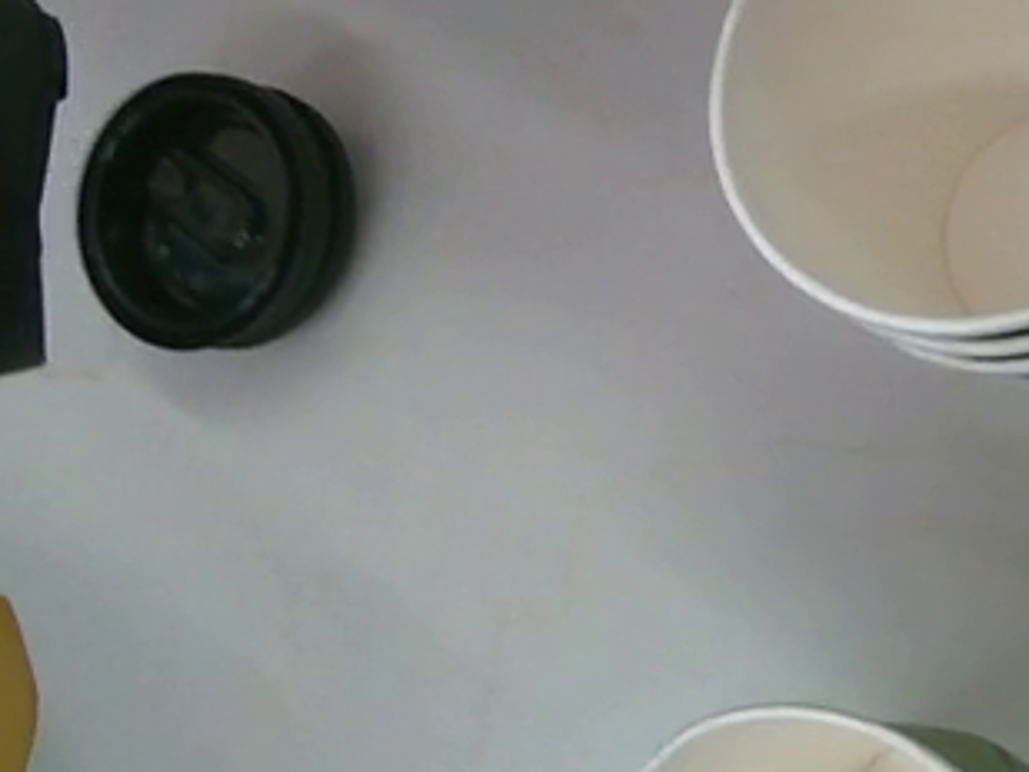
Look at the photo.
Edge to edge, the black lid seen at column 214, row 197 spans 3.6 inches.
